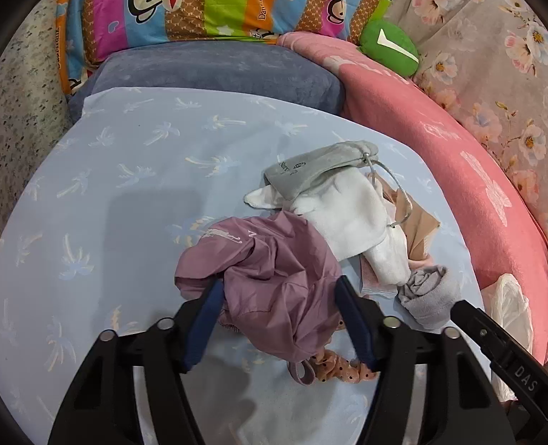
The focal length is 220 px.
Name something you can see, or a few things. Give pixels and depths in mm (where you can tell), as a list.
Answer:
- blue cushion [219,76]: 403 mm
- blue sheet [115,190]: 174 mm
- green plush [390,47]

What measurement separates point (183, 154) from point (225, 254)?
0.151 meters

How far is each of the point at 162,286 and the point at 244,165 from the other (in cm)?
14.5

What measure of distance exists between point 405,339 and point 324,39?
3.440 feet

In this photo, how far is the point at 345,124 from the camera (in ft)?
1.114

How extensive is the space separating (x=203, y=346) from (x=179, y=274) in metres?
0.050

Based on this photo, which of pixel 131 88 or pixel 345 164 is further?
pixel 131 88

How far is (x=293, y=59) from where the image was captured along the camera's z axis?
576 mm

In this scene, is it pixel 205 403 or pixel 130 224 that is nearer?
pixel 205 403

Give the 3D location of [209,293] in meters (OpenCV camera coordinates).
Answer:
(-0.030, 0.032, 0.094)

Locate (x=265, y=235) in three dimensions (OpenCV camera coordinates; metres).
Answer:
(-0.005, 0.008, 0.140)

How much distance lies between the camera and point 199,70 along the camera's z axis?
0.381 meters

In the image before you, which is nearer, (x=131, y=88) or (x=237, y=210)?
(x=237, y=210)

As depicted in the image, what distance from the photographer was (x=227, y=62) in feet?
1.460

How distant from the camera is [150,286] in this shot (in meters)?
0.138

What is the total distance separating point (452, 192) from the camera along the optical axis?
0.355 meters

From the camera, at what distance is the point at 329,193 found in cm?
16.9

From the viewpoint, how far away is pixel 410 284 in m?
0.162
